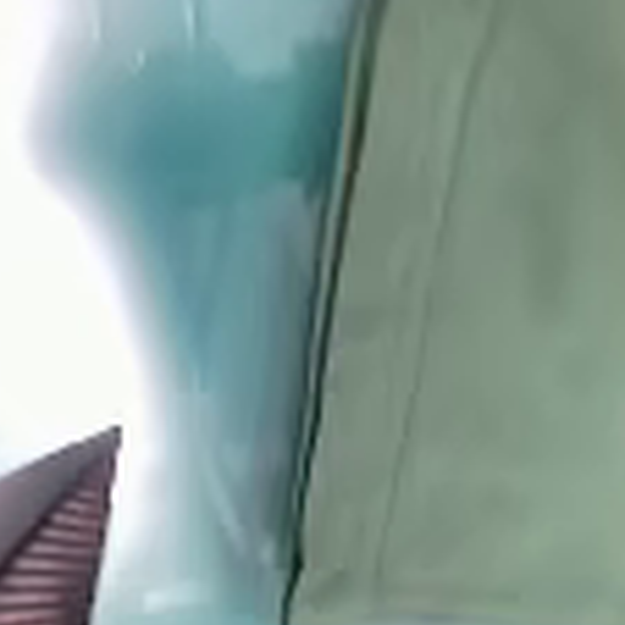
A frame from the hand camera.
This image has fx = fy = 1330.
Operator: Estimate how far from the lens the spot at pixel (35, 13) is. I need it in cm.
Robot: 26.8 cm, roughly.
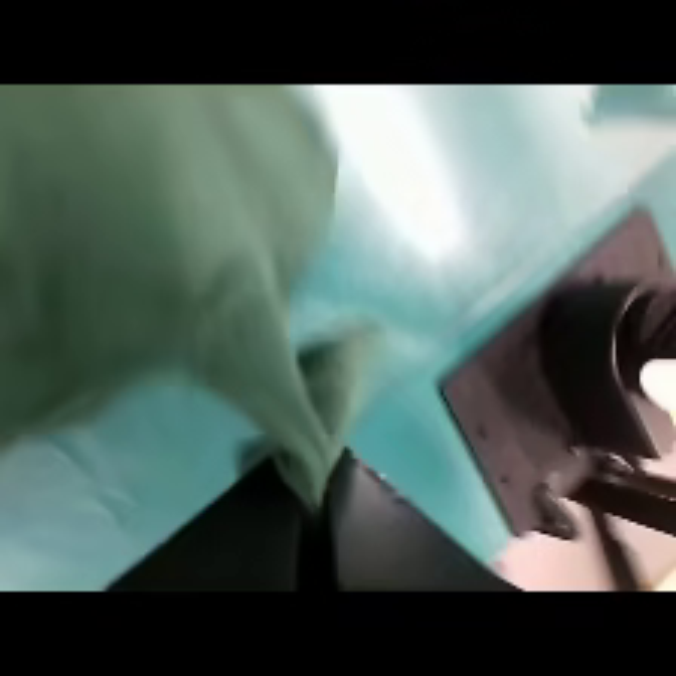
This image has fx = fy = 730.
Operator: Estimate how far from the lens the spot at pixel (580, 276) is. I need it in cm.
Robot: 60.7 cm, roughly.
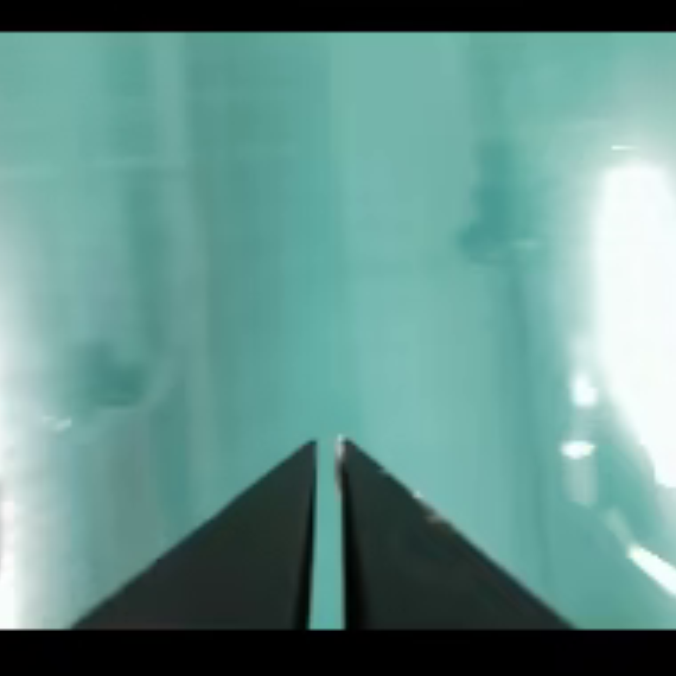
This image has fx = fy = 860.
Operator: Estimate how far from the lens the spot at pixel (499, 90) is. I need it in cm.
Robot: 52.7 cm, roughly.
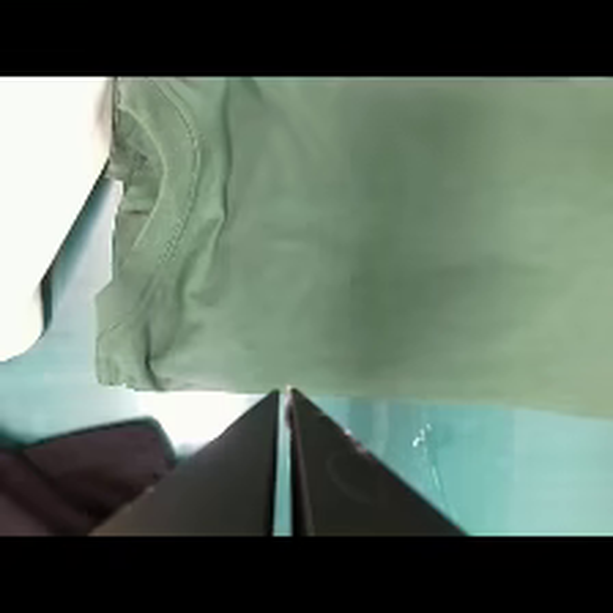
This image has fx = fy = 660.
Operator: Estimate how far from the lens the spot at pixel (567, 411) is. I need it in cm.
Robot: 42.7 cm, roughly.
